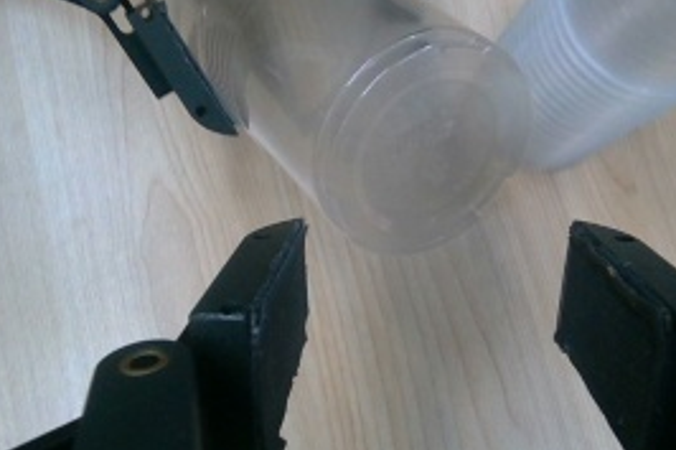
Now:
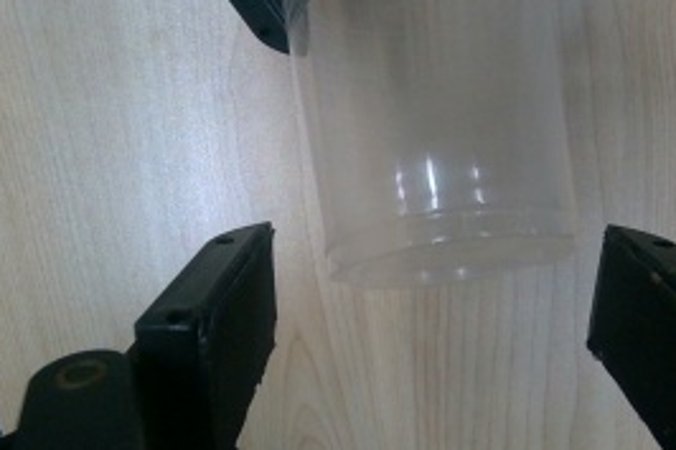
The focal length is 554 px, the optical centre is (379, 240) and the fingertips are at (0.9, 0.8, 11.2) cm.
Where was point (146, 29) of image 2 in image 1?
[68, 220]
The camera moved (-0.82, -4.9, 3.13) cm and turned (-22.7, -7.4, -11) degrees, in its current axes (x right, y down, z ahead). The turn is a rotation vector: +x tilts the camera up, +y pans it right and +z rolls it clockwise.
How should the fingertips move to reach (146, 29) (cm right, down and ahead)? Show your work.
Match in image 1: (68, 220)
Lens distortion: small
With the camera's turn undone = (68, 220) rotated by (22.7, 7.4, 11) degrees = (158, -64)
Shift in y = -64 - 29 = -93 px
Pixels from centre = -64 - 240 = -304 px
Depth = (focal length * move down - pixels from centre * move ahead) / shift = (554 * (-4.9) - (-304) * 3.13) / (-93) = (-2714.6 - (-951.52)) / (-93) = -1763.08 / (-93) = 19.0 cm
Right of the camera = (x - centre x) * depth / focal length = (146 - 379) * 19.0 / 554 = -8.0 cm
Down from the camera = (y - centre y) * depth / focal length = (29 - 240) * 19.0 / 554 = -7.2 cm
From the fingertips = (right, down, depth) - fingertips = (-8.0, -7.2, 19.0) - (0.9, 0.8, 11.2) = (-8.9, -8.0, 7.8) cm
Would the fingertips close on that exact spot? no
